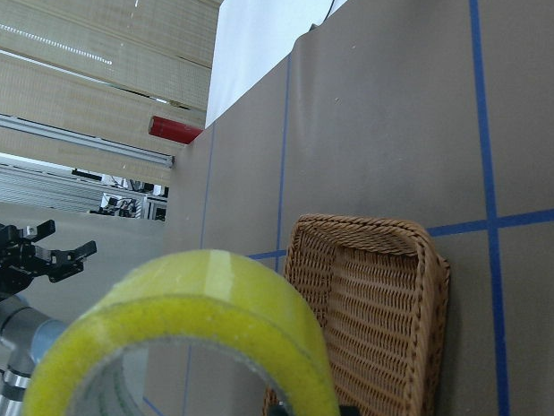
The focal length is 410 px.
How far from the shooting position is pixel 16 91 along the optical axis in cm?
163.2

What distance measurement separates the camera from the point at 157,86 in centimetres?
189.4

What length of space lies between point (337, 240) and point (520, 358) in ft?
0.811

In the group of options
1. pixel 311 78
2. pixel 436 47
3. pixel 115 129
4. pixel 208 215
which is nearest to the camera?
pixel 436 47

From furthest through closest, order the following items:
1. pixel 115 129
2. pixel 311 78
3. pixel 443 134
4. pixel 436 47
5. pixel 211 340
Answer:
pixel 115 129 > pixel 311 78 > pixel 436 47 > pixel 443 134 > pixel 211 340

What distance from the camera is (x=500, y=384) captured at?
352 mm

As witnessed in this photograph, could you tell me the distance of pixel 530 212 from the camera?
0.357 metres

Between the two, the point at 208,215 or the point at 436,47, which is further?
the point at 208,215

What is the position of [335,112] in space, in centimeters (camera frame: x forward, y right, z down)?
(64.2, 9.1, -14.9)

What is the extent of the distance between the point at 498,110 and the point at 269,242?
0.452m

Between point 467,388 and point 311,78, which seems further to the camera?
point 311,78

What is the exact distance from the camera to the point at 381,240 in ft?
1.476

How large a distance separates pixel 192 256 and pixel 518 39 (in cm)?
40.8

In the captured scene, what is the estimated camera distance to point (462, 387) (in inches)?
15.05

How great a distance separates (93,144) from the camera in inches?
53.01

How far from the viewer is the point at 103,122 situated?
1788 millimetres

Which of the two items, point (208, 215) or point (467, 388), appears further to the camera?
point (208, 215)

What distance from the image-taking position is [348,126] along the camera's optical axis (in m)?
0.606

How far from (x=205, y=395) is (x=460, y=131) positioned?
2.445 ft

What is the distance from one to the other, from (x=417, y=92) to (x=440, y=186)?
0.423ft

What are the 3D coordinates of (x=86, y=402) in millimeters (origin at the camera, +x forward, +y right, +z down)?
(112, -52, 53)

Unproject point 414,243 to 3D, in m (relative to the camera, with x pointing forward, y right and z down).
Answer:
(0.389, 0.130, 0.033)

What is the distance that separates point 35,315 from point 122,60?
5.111 ft
